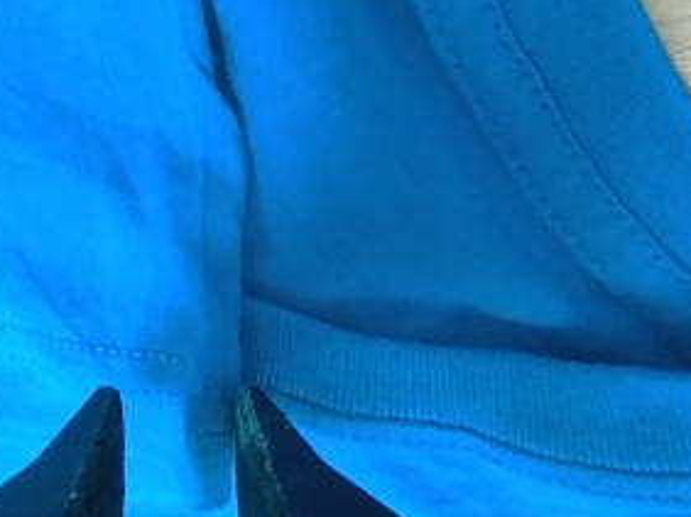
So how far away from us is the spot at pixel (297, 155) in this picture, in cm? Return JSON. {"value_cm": 13.1}
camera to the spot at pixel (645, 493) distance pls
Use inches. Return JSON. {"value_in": 5.5}
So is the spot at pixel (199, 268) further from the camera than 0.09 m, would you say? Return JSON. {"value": true}
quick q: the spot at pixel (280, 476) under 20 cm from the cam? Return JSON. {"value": true}
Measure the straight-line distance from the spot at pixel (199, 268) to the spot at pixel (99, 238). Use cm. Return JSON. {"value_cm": 1.7}
